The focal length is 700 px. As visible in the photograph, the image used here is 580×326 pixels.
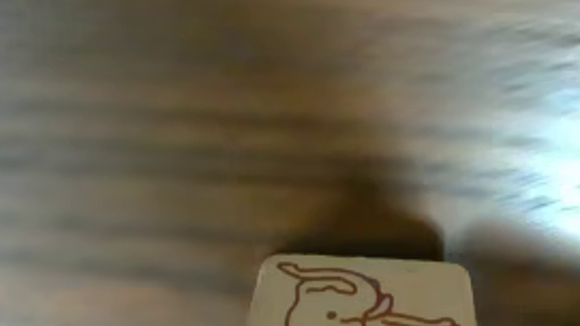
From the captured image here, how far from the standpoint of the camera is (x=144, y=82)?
0.088m

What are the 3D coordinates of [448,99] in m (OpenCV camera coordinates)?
(0.021, -0.008, 0.091)

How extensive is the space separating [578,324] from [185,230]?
2.59 inches

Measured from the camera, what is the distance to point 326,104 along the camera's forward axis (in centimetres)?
9.0

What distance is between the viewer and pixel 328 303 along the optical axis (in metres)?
0.089

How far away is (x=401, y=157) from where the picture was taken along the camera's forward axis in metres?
0.095

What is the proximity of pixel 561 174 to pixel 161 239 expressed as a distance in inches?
2.28

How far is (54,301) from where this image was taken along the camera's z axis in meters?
0.106

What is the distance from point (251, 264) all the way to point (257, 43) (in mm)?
35

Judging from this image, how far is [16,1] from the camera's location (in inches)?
3.25

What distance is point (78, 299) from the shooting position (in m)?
0.106

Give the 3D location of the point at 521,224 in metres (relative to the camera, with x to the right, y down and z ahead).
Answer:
(0.035, 0.009, 0.102)

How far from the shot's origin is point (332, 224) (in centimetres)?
10.0

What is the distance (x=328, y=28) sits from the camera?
85 millimetres

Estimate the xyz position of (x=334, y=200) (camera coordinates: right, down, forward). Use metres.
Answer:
(0.007, 0.005, 0.098)
